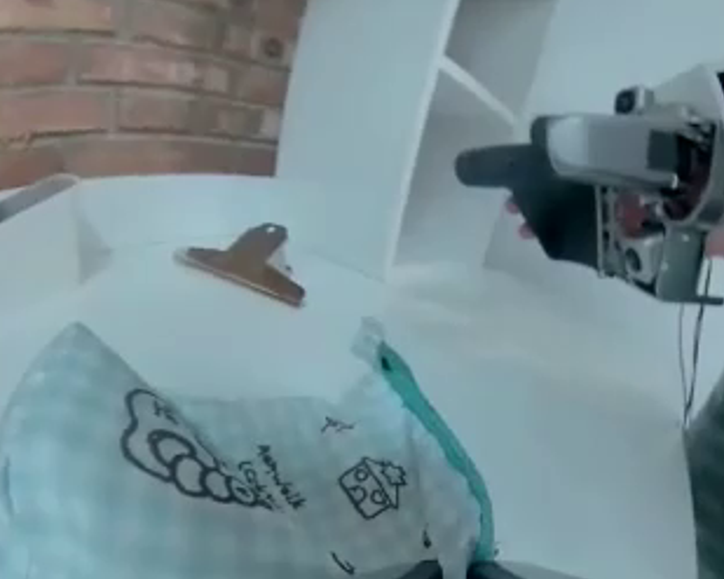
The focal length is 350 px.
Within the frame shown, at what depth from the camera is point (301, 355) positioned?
0.825ft

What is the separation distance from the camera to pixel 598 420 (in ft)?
0.760

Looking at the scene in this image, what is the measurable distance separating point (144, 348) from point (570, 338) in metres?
0.447

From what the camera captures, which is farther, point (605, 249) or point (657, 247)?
point (605, 249)

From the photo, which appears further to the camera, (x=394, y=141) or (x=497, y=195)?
(x=497, y=195)

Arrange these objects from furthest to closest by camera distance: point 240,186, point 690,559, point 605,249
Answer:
point 240,186
point 605,249
point 690,559

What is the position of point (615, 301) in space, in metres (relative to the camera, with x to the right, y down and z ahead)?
(0.541, -0.001, 0.656)

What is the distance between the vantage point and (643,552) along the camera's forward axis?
0.115 meters

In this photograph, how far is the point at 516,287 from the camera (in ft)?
1.902

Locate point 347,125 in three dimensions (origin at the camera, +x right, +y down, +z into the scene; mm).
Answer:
(-21, -199, 442)

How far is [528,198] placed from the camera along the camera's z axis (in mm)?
227

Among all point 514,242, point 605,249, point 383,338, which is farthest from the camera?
point 514,242

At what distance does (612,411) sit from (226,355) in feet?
1.047

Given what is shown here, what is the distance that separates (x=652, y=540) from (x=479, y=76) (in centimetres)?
70.0

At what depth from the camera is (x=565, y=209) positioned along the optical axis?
0.221 metres

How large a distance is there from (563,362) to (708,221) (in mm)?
221

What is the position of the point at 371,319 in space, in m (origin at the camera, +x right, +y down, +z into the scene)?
(0.008, 0.027, 0.328)

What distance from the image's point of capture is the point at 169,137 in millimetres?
498

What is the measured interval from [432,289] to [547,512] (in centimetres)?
33.2

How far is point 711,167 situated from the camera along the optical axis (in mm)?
136

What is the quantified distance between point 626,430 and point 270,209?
1.756 feet

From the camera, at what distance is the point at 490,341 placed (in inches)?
13.37

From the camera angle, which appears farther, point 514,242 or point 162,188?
point 514,242
